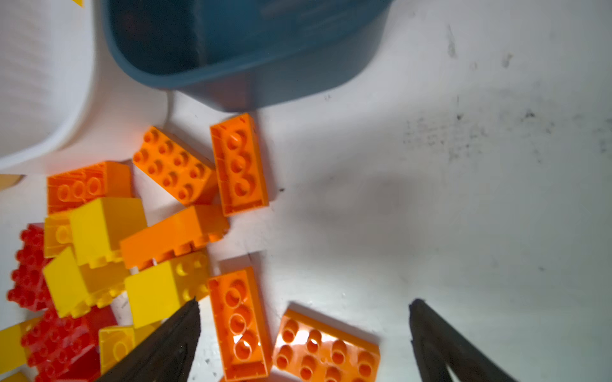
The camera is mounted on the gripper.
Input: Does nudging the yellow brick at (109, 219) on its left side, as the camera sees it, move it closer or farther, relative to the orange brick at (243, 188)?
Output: Closer
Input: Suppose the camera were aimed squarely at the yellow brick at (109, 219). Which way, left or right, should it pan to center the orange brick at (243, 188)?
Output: Right
